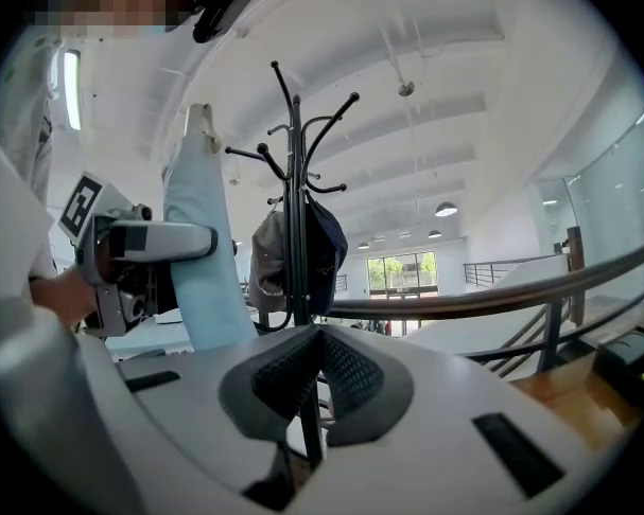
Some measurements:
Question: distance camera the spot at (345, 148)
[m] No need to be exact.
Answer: Approximately 3.2 metres.

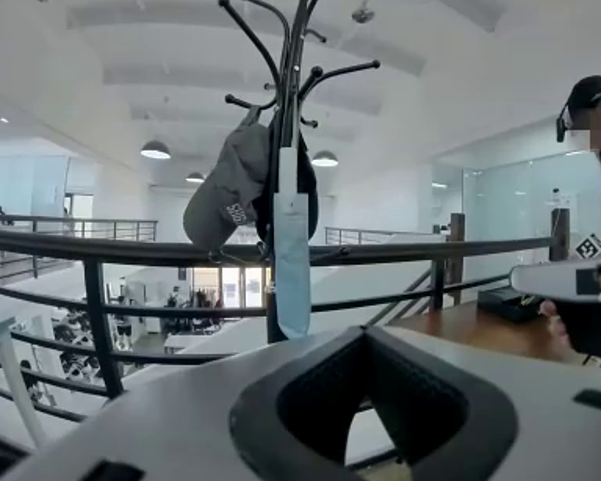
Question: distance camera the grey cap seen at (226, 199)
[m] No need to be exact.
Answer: Approximately 0.5 metres.

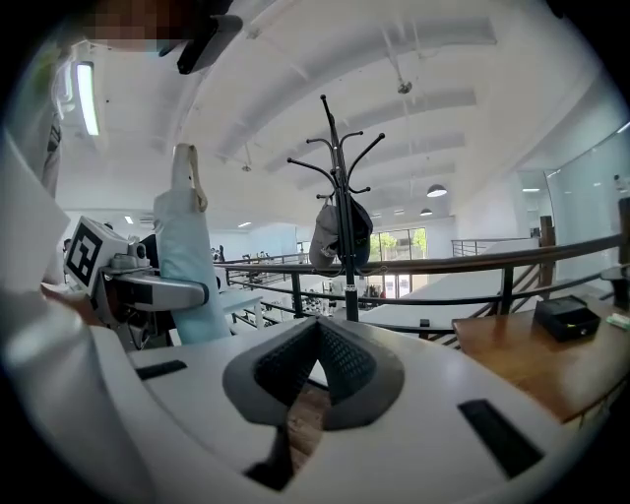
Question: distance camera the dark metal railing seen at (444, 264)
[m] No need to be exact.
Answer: Approximately 0.5 metres.

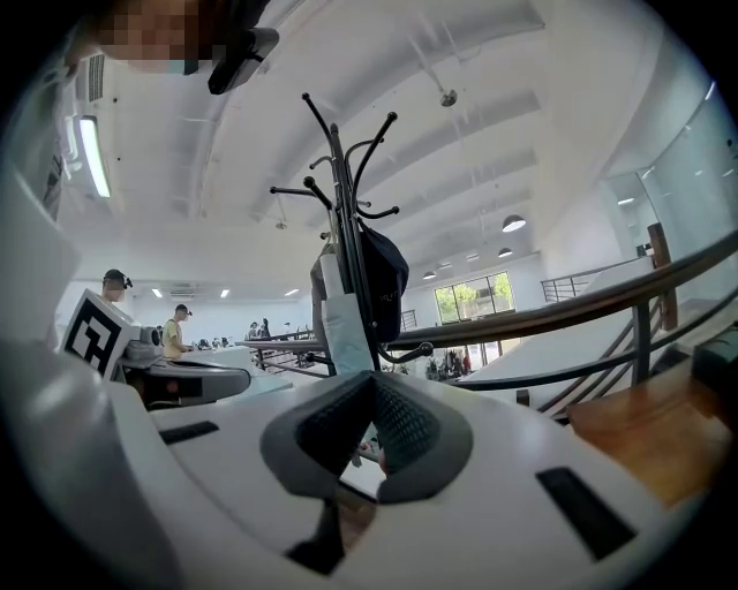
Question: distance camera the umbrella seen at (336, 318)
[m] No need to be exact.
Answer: Approximately 0.3 metres.

